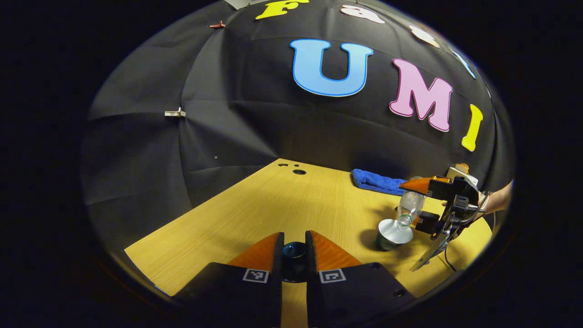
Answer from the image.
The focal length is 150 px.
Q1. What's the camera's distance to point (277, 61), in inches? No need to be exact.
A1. around 18 inches

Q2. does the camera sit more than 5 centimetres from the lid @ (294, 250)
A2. yes

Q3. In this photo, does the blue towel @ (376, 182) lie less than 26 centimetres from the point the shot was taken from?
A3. no

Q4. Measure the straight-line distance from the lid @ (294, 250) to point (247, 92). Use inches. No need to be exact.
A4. around 27 inches

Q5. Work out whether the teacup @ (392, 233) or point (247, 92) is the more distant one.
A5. point (247, 92)

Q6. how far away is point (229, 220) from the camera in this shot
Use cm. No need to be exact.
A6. around 25 centimetres

